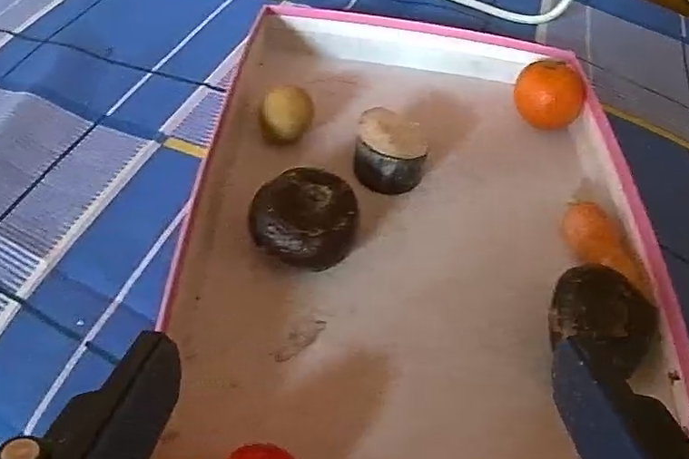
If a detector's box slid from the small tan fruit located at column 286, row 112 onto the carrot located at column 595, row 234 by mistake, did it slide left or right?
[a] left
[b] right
b

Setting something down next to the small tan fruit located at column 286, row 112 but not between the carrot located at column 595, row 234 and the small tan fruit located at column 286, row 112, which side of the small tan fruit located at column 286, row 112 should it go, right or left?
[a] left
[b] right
a

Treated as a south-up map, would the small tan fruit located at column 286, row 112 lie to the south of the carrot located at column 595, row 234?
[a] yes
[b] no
a

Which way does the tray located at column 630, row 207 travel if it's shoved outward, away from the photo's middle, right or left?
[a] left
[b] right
b

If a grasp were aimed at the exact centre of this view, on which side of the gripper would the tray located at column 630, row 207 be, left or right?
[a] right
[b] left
a

